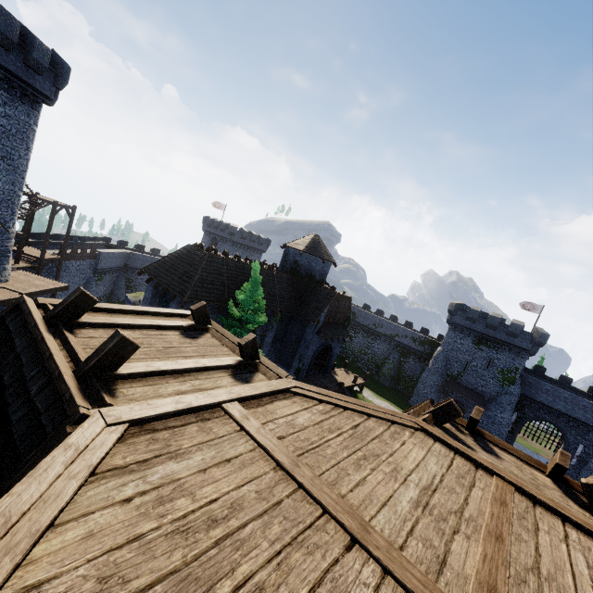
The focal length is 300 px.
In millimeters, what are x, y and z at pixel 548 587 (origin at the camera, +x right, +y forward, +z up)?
(2206, 2600, -2555)

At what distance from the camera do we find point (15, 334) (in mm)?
3781

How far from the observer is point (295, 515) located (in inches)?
95.0

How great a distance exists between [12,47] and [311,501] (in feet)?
92.8

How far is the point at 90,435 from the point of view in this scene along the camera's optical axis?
2.39 m

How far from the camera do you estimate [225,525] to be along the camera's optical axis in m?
2.12

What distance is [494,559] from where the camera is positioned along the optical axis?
2666 mm

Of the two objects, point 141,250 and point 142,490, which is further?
point 141,250

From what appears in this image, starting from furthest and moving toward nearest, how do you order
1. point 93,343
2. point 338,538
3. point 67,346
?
1. point 93,343
2. point 67,346
3. point 338,538

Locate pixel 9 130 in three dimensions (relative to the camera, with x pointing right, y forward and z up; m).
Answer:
(-19.46, 20.12, 11.29)

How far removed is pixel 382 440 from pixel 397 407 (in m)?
42.8

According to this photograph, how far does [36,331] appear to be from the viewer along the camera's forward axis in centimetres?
361

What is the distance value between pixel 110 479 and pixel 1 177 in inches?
1116

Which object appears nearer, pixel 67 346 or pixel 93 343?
pixel 67 346

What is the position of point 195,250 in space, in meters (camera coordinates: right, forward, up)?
(-7.76, 22.89, 3.54)

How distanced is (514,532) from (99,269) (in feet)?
166

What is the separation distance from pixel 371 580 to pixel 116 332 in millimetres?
3244

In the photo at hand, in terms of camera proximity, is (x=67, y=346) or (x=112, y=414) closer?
(x=112, y=414)

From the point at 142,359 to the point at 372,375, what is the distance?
177 feet

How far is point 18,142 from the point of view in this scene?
21062mm

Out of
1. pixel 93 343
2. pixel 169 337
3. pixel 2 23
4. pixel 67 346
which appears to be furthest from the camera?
pixel 2 23

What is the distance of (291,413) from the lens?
13.1ft

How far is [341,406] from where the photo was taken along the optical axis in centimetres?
463
